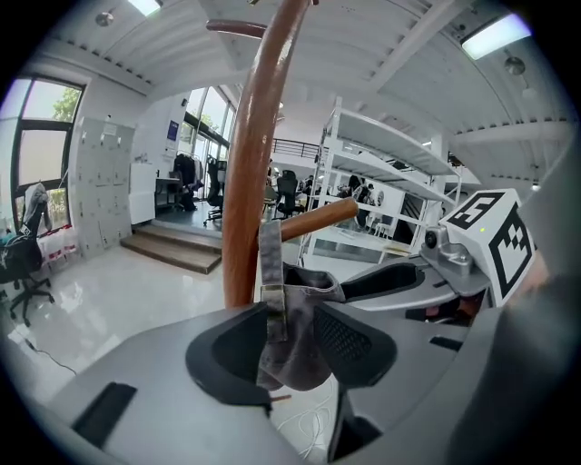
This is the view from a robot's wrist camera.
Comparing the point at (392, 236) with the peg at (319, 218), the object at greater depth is the point at (392, 236).
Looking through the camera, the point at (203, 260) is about 1.47 metres away.
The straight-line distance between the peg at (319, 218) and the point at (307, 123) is 7.41 metres.
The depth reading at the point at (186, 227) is 1.94 metres.
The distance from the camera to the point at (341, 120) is 1.08 metres.
